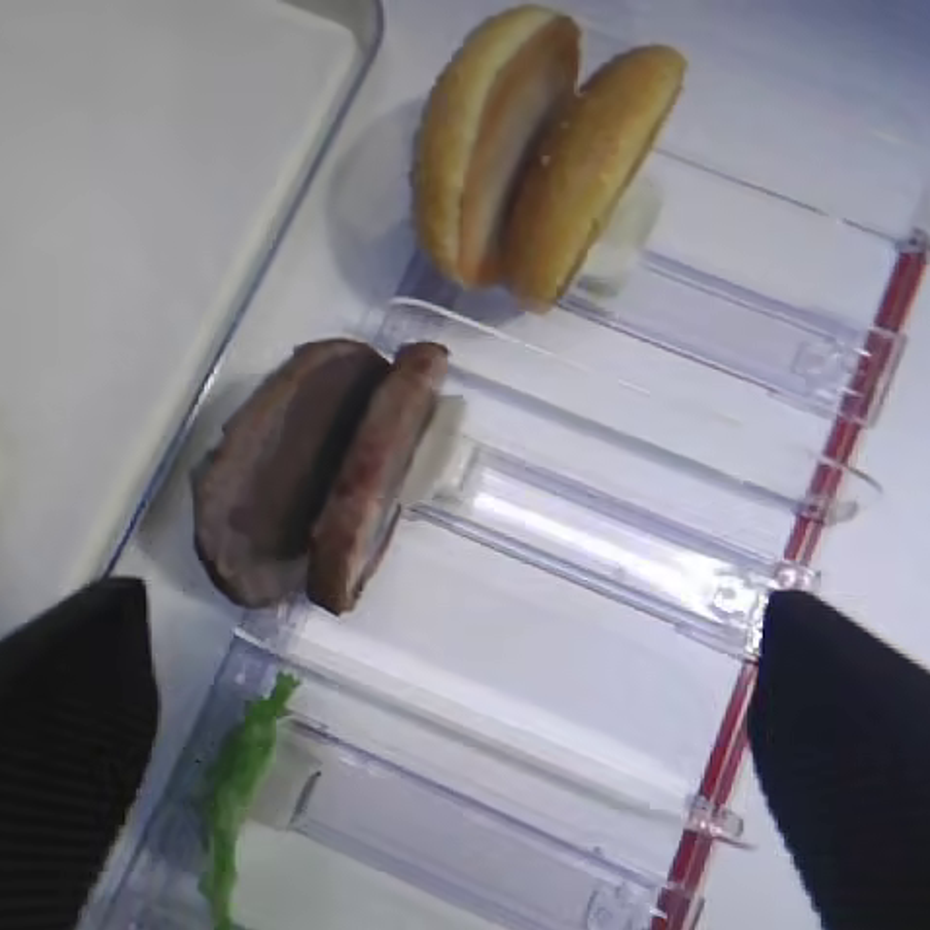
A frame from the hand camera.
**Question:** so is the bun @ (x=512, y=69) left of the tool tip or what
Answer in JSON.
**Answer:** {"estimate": false}

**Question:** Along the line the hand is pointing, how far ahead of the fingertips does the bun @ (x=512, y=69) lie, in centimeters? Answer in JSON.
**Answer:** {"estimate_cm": 20.1}

